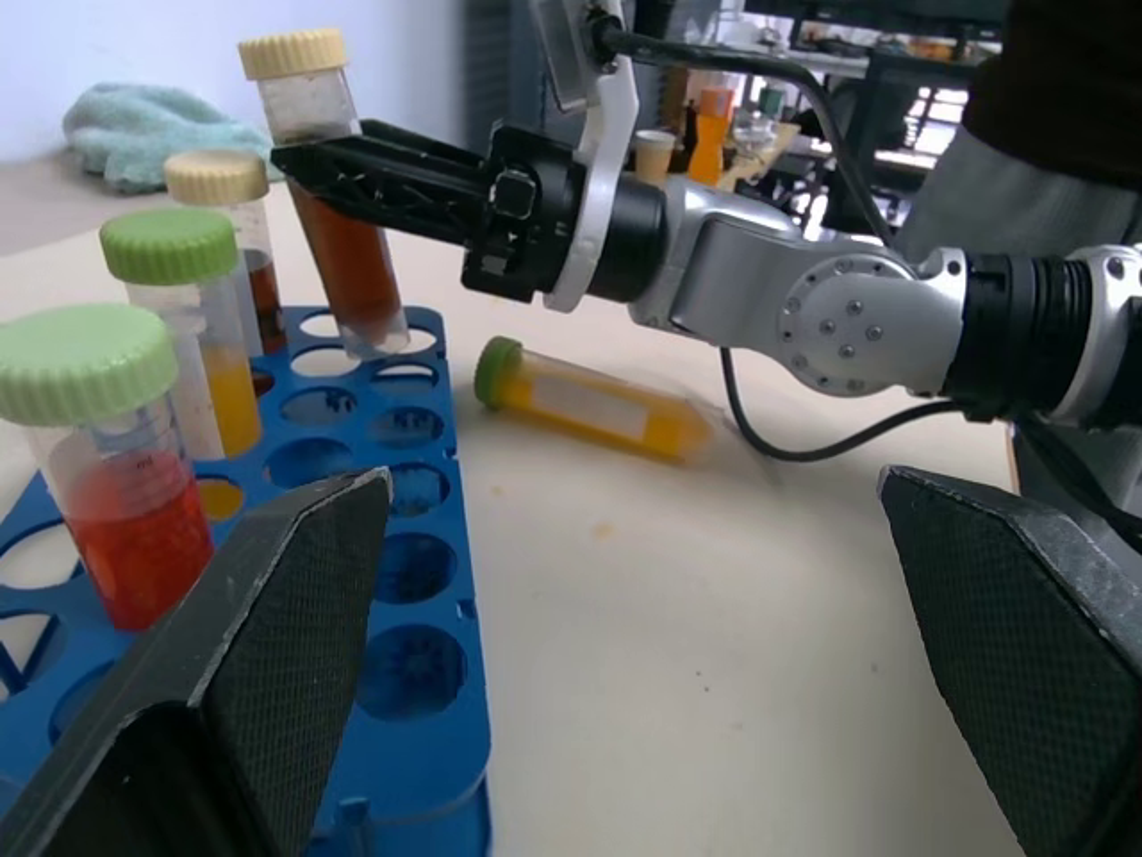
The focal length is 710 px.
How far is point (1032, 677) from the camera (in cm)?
6.8
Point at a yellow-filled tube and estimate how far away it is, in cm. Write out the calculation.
Pixel: (593, 406)
Endpoints: (479, 366), (705, 444)
Size in the image = √((705 − 479)² + (444 − 366)²) = 239 px
Physical size ≈ 11.0 cm
Depth = focal length × physical size / size in the image = 710 × 11.0 / 239 = 32.7 cm
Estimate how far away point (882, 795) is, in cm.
20.0
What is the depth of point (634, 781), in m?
0.197
